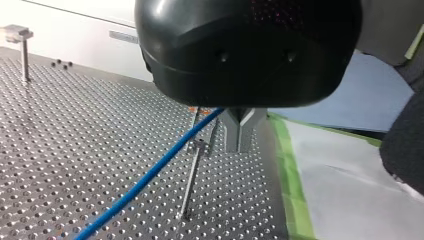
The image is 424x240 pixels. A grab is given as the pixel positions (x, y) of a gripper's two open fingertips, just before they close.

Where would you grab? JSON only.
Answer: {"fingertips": [[180, 150], [217, 159]]}

